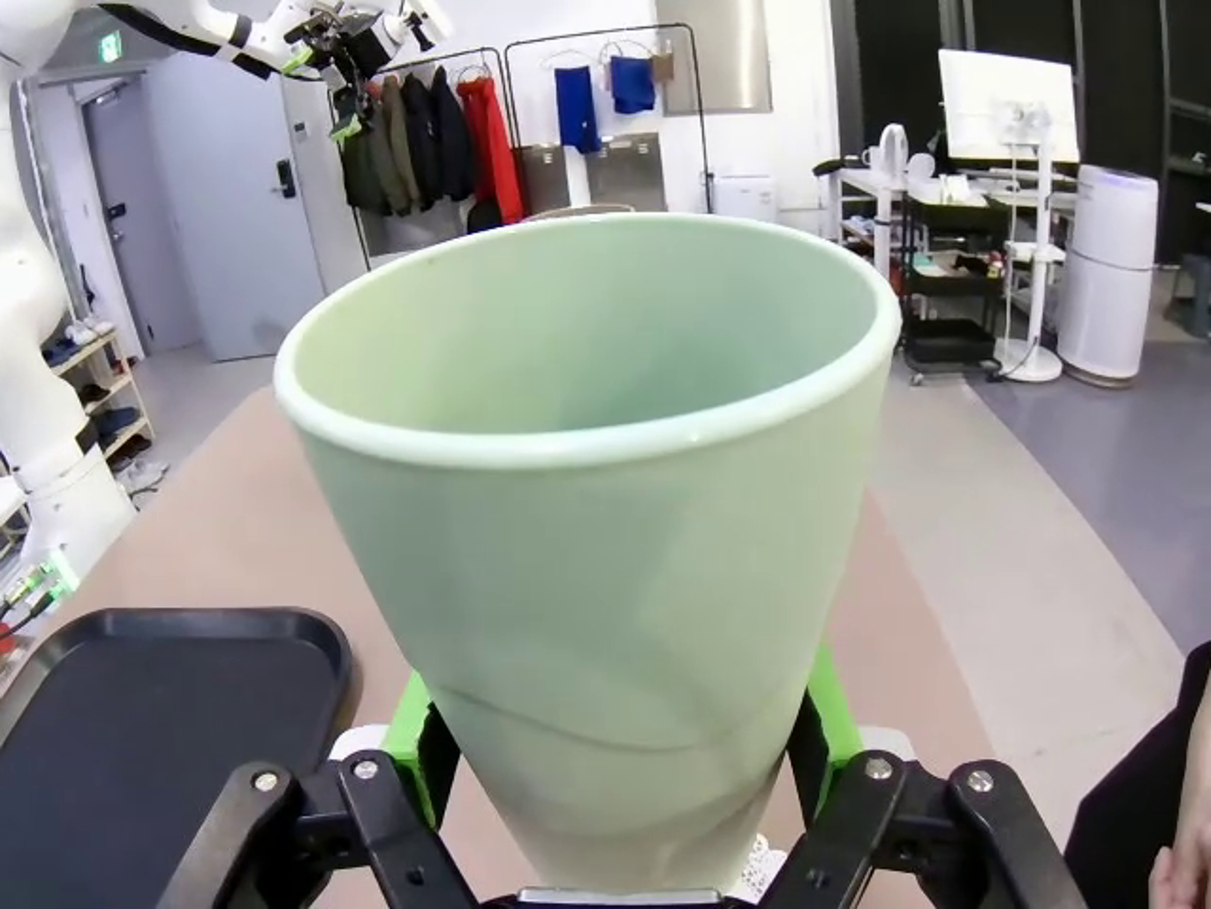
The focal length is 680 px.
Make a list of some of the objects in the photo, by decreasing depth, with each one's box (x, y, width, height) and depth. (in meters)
- white door: [83, 78, 118, 276]; 3.553 m
- white air purifier: [713, 176, 65, 47]; 3.481 m
- red jacket: [458, 78, 66, 145]; 3.333 m
- blue cloth: [554, 66, 48, 87]; 3.274 m
- black jacket: [430, 66, 47, 135]; 3.229 m
- blue cloth: [609, 57, 48, 57]; 3.168 m
- black jacket: [401, 74, 44, 136]; 3.080 m
- white door: [144, 53, 180, 307]; 2.930 m
- black tray: [904, 318, 91, 46]; 2.399 m
- white air purifier: [1058, 165, 102, 221]; 1.931 m
- white monitor: [939, 49, 141, 114]; 1.925 m
- black tray: [0, 610, 352, 299]; 0.291 m

